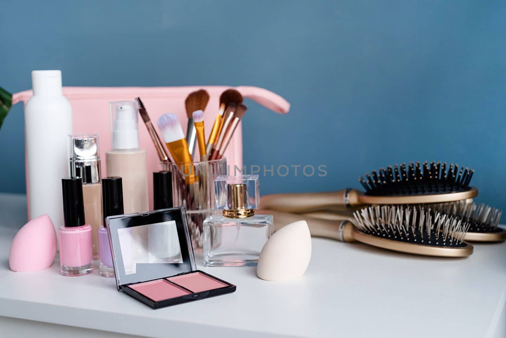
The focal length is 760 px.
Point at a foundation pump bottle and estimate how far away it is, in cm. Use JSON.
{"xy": [90, 179], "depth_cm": 63.4}
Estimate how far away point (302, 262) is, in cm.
58.1
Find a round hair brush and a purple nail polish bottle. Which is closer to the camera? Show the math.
Round hair brush: at (386, 189), depth ≈ 67.4 cm
Purple nail polish bottle: at (109, 210), depth ≈ 58.6 cm
Compare the depths: 58.6 < 67.4
Closer: purple nail polish bottle
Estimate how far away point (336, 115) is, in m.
0.82
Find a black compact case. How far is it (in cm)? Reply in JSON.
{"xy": [159, 259], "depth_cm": 59.3}
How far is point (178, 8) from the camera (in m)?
0.88
